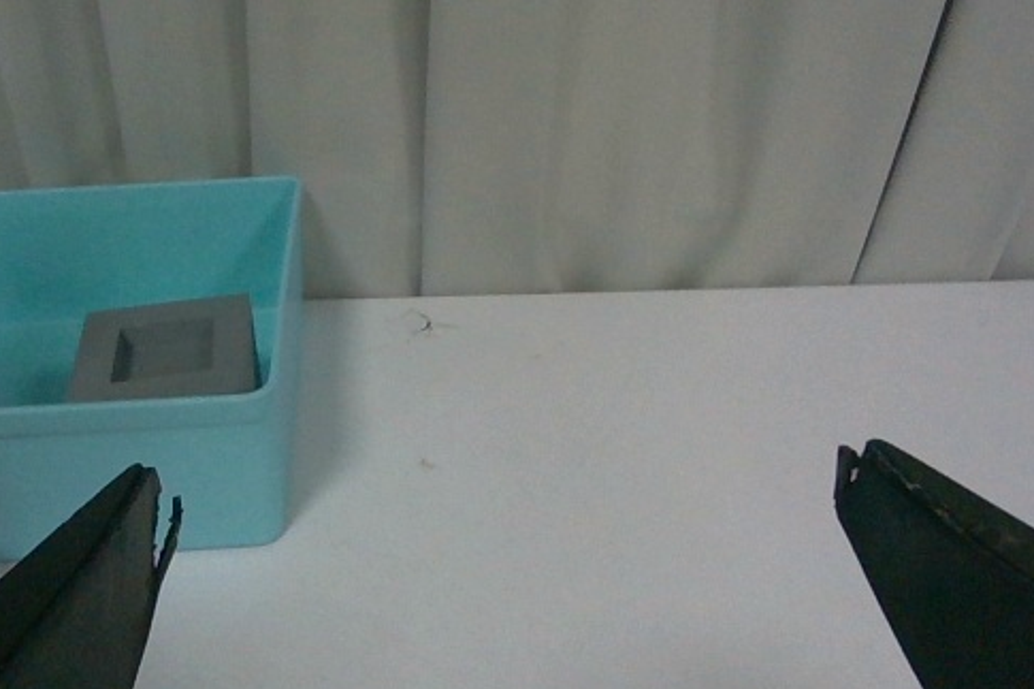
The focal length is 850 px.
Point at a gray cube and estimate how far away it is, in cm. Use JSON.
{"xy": [192, 346], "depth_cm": 45.0}
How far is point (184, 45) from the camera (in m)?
0.514
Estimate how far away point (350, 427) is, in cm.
50.3
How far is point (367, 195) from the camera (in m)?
0.581
